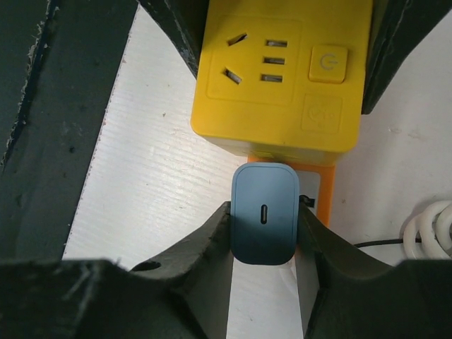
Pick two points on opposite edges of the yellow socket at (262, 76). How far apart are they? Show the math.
True span ≈ 5.9 cm
Endpoints: (198, 69), (363, 89)
Apparent span = √((363 - 198)² + (89 - 69)²) = 166 px
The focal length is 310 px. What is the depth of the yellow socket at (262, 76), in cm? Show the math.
Distance from the camera = focal length · true span / apparent span = 310 · 5.9 / 166 = 11.0 cm
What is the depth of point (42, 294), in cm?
3.2
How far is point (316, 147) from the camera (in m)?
0.107
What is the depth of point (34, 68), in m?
0.213
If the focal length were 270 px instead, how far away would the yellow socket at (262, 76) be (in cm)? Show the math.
Distance from the camera = focal length · true span / apparent span = 270 · 5.9 / 166 = 9.6 cm
